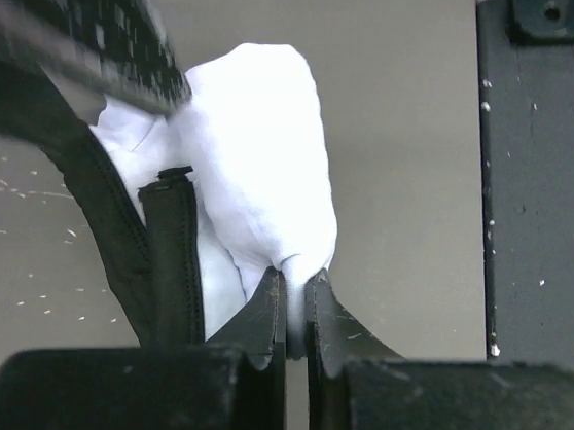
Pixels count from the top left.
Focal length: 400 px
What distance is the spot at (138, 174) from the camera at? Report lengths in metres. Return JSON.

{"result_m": 0.160}

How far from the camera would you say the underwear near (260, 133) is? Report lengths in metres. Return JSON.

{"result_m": 0.129}

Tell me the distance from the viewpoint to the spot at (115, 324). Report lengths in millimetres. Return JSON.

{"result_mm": 171}

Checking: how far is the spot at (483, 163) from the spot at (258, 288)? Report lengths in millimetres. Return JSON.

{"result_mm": 113}

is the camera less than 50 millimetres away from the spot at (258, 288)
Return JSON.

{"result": false}

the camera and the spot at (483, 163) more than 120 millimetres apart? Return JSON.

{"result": true}

